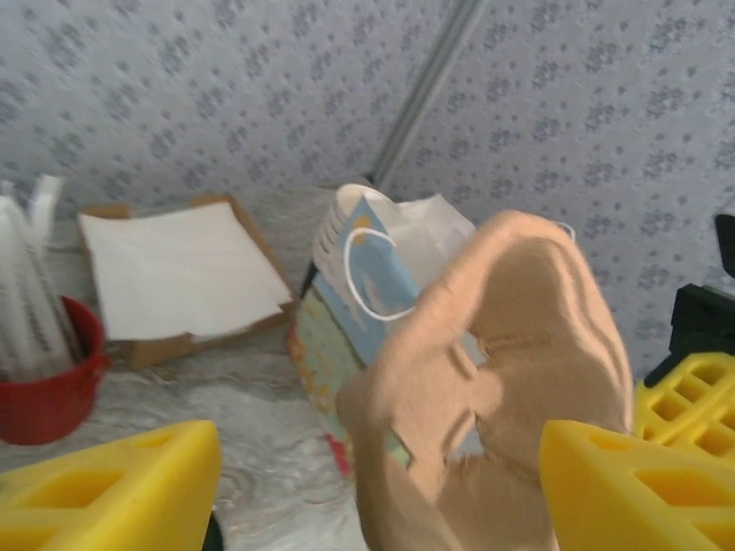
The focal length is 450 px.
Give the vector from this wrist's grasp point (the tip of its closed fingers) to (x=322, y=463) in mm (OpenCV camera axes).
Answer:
(-61, 184, 433)

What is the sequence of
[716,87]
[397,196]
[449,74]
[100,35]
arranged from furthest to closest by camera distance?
[397,196], [449,74], [716,87], [100,35]

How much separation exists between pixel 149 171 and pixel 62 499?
66.6 centimetres

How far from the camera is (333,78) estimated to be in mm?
737

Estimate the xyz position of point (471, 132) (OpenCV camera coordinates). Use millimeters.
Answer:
(187, -273, 854)

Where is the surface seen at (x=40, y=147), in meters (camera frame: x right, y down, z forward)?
(-0.391, -0.152, 0.524)

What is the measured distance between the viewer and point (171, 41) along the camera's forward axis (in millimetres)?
529

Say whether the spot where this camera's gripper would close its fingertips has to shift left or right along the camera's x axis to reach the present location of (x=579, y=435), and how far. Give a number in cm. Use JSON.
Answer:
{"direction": "right", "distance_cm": 3.5}

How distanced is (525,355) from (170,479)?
12.3 cm

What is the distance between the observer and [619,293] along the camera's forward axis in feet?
2.428

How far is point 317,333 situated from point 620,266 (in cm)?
51.2

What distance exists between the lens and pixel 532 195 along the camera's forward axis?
2.636 feet

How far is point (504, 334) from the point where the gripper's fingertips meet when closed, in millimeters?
83

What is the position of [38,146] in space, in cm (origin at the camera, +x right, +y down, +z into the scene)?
(-39.2, -15.2, 52.1)

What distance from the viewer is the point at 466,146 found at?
86.9 cm

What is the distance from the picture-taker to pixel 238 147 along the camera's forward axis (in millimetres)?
720

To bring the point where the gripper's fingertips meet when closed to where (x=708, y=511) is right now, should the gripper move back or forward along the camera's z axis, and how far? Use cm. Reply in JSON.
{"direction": "back", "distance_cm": 3.5}

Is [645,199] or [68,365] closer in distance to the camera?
[68,365]

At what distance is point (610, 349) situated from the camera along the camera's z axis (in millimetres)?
150

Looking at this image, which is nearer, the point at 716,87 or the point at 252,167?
the point at 716,87

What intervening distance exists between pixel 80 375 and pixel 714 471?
43.5 centimetres

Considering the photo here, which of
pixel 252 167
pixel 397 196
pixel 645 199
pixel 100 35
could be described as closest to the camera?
pixel 100 35

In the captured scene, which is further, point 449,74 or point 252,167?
point 449,74

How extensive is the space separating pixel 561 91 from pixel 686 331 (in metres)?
0.616

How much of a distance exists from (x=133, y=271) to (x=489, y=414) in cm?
49.6

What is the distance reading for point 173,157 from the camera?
2.150 feet

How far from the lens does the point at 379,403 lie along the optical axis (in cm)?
9.7
